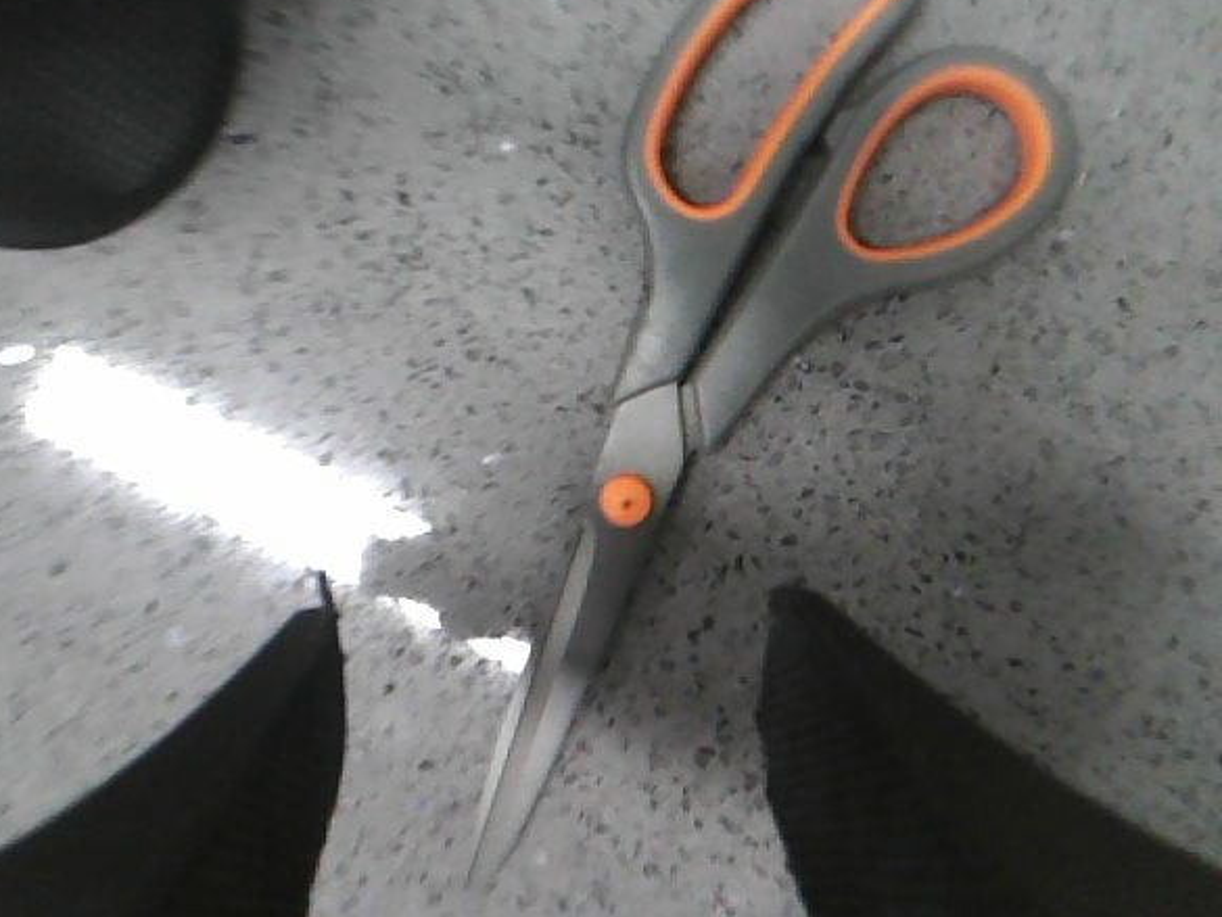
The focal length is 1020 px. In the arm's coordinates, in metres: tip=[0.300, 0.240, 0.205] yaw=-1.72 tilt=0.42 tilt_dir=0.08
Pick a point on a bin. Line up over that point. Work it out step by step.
Bin: pixel (53, 86)
Going straight down, the gripper lands at: (605, 581)
Gap right in the picture ~ -0.085 m
Gap up in the picture ~ 0.087 m
Picture right, in the arm's axes = (cos(yaw), sin(yaw)) = (cos(-1.72), sin(-1.72)) = (-0.149, -0.989)
Picture up, in the arm's axes = (-sin(yaw), cos(yaw)) = (0.989, -0.149)
Move = gap right * picture right + gap up * picture up = -0.085 * (-0.149, -0.989) + 0.087 * (0.989, -0.149) = (0.099, 0.071) m
Goal = tip + move = (0.300, 0.240) + (0.099, 0.071) = (0.399, 0.311) m
Length of the move = sqrt(0.099**2 + 0.071**2) = 0.122 m
Lined up to begin with (within 0.02 m)? 0.122 >= 0.02, so no
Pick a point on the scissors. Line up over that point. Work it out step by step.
Scissors: pixel (742, 272)
Going straight down, the gripper lands at: (605, 581)
Gap right in the picture ~ 0.029 m
Gap up in the picture ~ 0.059 m
Picture right, in the arm's axes = (cos(yaw), sin(yaw)) = (cos(-1.72), sin(-1.72)) = (-0.149, -0.989)
Picture up, in the arm's axes = (-sin(yaw), cos(yaw)) = (0.989, -0.149)
Move = gap right * picture right + gap up * picture up = 0.029 * (-0.149, -0.989) + 0.059 * (0.989, -0.149) = (0.054, -0.037) m
Goal = tip + move = (0.300, 0.240) + (0.054, -0.037) = (0.354, 0.203) m
Length of the move = sqrt(0.054**2 + (-0.037)**2) = 0.065 m
Lined up to begin with (within 0.02 m)? 0.065 >= 0.02, so no
